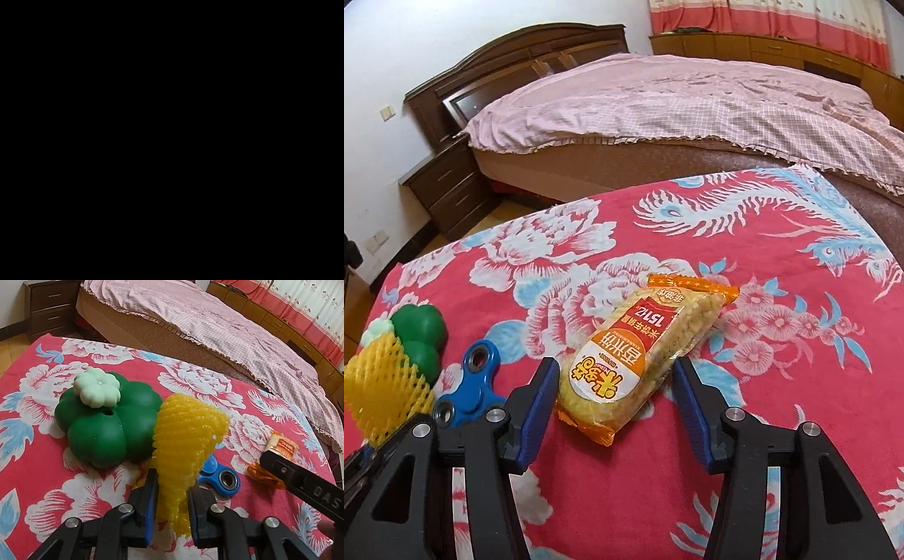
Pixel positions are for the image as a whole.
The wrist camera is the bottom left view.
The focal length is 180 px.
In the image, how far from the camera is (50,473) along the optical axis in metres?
0.105

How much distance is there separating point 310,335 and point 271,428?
3.181m

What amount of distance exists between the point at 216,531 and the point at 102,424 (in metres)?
0.096

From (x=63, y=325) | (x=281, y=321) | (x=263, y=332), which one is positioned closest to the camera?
(x=63, y=325)

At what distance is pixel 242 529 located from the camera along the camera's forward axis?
0.059 meters

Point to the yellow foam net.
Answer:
(185,440)

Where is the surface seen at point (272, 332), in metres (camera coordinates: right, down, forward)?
(1.585, -1.410, 2.263)

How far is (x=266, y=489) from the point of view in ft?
0.535

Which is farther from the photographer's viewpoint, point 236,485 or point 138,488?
point 236,485

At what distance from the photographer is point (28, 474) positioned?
9.6cm

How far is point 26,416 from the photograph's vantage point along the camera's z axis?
0.405 feet

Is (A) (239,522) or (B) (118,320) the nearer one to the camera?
(A) (239,522)

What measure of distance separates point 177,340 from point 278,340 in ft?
5.135

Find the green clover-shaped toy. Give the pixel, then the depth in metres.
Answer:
(109, 422), 0.120 metres

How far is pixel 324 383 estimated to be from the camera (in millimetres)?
1895

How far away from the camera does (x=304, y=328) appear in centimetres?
207.6

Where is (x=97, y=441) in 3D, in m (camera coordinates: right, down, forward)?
(-0.050, 0.014, 0.112)

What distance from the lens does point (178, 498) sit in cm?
9.5

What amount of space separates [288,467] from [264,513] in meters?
0.053
